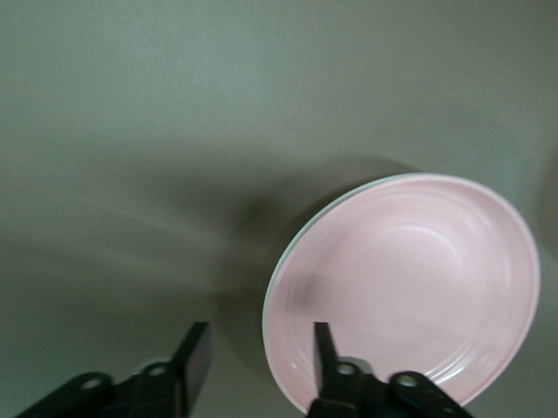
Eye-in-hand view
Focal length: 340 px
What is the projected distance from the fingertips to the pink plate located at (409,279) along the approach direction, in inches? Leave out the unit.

3.4

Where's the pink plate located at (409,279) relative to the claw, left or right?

right

